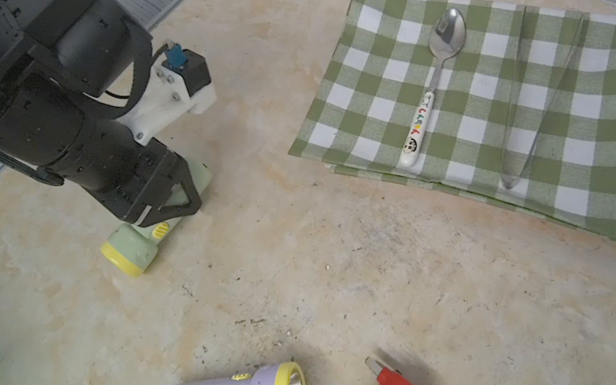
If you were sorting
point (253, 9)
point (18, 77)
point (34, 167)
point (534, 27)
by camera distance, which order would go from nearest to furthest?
point (18, 77), point (34, 167), point (534, 27), point (253, 9)

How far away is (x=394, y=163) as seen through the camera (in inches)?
16.23

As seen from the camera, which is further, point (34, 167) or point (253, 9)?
point (253, 9)

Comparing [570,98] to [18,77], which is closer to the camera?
[18,77]

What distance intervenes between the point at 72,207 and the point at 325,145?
0.997 feet

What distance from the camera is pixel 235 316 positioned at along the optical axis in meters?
0.41

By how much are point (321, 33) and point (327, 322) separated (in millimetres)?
315

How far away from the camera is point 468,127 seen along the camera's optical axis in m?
0.40

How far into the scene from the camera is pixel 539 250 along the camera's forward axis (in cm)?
35.1

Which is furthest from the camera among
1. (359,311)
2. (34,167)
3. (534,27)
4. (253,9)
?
(253,9)

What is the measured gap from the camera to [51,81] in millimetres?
291

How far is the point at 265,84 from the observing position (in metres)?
0.51

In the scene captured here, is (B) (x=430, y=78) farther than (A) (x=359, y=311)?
Yes

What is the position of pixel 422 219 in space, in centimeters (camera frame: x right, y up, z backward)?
(10.6, -2.2, -39.1)

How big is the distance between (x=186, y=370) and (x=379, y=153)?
10.02 inches

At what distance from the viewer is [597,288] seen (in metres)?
0.33

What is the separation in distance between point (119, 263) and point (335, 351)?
0.22m

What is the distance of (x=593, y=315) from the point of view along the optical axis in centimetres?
32.2

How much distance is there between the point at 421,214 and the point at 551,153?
0.13m

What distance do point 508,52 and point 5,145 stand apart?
429 mm

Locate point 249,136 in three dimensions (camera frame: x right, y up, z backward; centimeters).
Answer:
(-6.3, 5.9, -48.7)

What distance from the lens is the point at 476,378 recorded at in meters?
0.33

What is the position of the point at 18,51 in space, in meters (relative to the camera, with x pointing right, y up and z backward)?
(-0.167, 0.078, -0.261)
